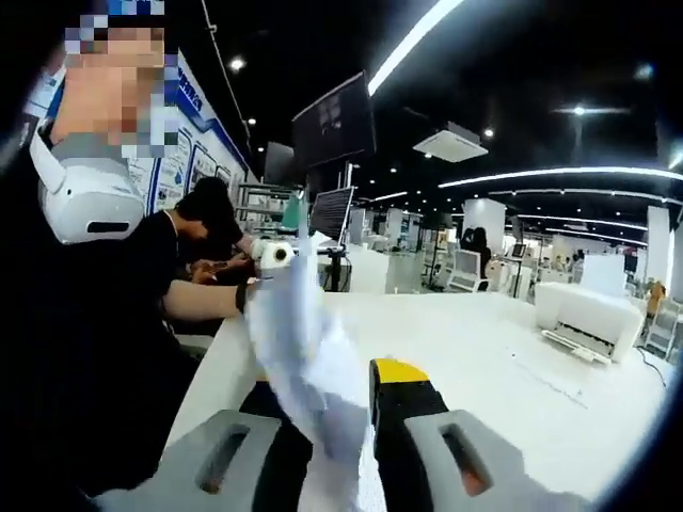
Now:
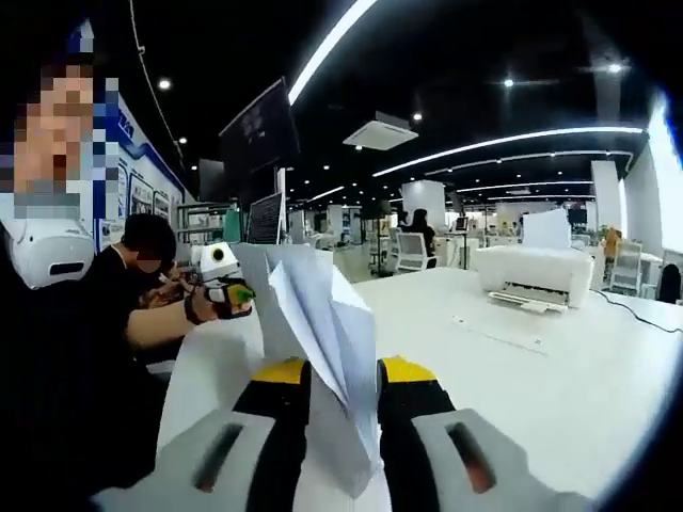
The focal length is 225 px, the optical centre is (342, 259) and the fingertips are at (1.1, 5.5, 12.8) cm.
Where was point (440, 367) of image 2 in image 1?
[478, 398]
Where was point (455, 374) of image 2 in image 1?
[496, 410]
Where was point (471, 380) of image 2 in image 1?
[512, 418]
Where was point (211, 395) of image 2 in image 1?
[231, 390]
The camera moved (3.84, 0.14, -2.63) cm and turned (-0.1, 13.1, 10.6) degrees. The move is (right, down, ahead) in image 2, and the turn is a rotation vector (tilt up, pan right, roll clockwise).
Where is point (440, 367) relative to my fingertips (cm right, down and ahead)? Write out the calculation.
Same point in image 1: (478, 398)
Lens distortion: too large to triangulate
Depth by eye: about 30.2 cm
Right of the camera: about 15.5 cm
Down from the camera: about 17.2 cm
From the fingertips = (right, down, depth) - fingertips = (15.5, 17.2, 30.2) - (1.1, 5.5, 12.8) = (14.4, 11.7, 17.4) cm
Between the fingers? no
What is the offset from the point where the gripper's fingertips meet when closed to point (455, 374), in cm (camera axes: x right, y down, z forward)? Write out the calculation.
Same point in image 1: (496, 410)
Lens distortion: too large to triangulate
Depth by eye: about 27.4 cm
Right of the camera: about 16.9 cm
Down from the camera: about 17.4 cm
From the fingertips = (right, down, depth) - fingertips = (16.9, 17.4, 27.4) - (1.1, 5.5, 12.8) = (15.8, 11.9, 14.6) cm
Between the fingers? no
